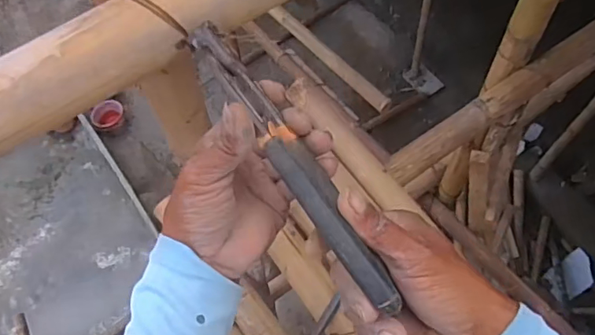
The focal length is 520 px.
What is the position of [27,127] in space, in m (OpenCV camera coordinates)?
(-0.183, -0.027, 0.353)

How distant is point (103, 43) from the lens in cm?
35.5

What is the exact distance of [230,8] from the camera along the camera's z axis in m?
0.384

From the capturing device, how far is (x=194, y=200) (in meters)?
0.336

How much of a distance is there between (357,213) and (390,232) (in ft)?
0.077

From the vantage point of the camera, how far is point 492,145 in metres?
1.286

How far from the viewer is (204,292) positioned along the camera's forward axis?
0.345 metres

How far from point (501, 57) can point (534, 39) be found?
0.276 feet

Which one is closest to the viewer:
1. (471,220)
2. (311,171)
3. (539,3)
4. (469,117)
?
(311,171)

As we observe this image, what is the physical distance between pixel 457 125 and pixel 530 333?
0.731 metres

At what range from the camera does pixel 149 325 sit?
0.338 metres

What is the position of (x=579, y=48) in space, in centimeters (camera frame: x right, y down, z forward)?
(55.8, -23.6, 103.2)

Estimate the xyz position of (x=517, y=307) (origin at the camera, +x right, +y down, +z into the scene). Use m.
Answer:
(0.133, 0.084, 0.314)

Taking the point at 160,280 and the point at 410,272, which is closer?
the point at 410,272

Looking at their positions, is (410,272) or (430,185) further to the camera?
(430,185)

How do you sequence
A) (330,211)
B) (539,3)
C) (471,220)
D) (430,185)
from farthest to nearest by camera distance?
1. (430,185)
2. (471,220)
3. (539,3)
4. (330,211)

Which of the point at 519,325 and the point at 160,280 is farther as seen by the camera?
the point at 160,280

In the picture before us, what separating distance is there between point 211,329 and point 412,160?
697mm

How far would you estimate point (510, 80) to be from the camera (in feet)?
3.442

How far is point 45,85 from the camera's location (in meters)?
0.346

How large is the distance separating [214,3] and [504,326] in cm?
28.6

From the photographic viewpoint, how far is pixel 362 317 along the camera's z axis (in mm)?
302

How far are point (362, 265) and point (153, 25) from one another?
217mm
